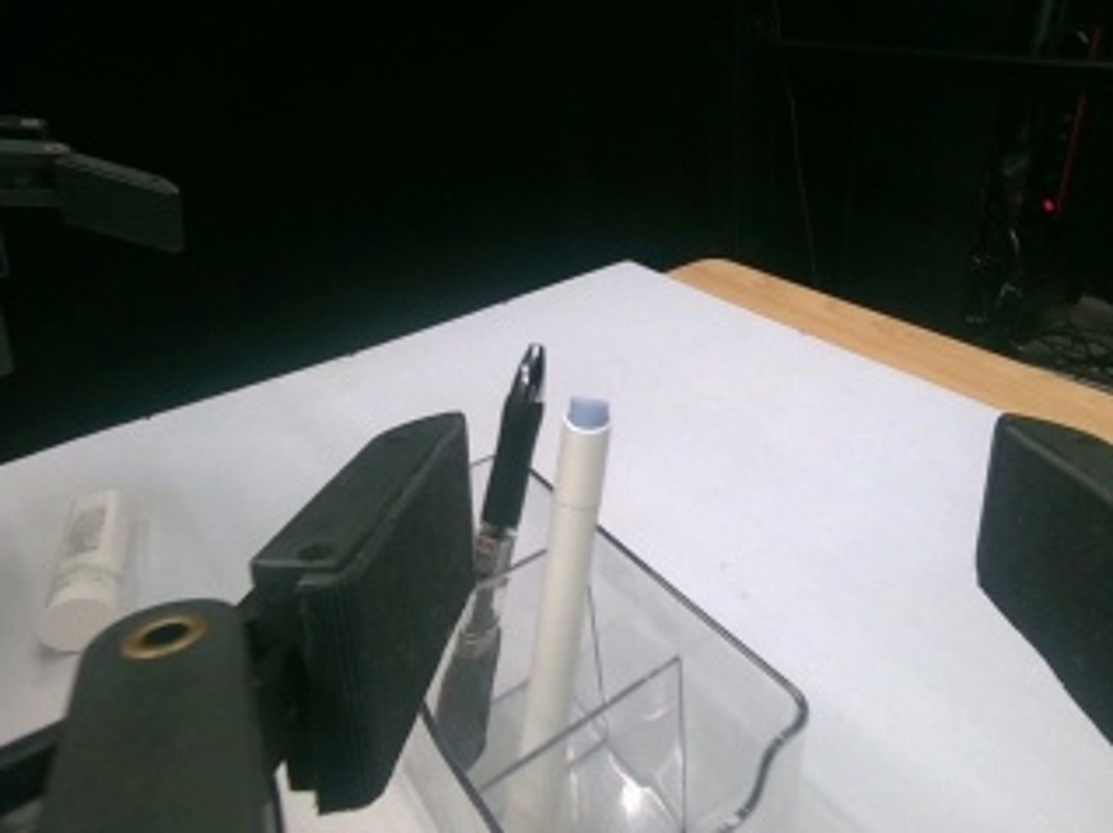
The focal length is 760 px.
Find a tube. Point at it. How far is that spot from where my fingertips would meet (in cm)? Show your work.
Where the fingertips would meet: at (704, 457), depth ≈ 11.2 cm
Tube: at (89, 561), depth ≈ 31.9 cm
Forward = object depth - fingertip depth = 31.9 - 11.2 = 20.7 cm
Right of the fingertips ≈ -24.4 cm
Down from the fingertips ≈ 5.7 cm
Total distance = √(forward² + right² + down²) = √(20.7² + (-24.4)² + 5.7²) = 32.5 cm
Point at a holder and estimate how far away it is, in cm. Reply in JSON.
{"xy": [691, 729], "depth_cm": 19.5}
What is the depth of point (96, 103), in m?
0.709
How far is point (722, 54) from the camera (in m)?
1.316
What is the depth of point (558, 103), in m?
1.097
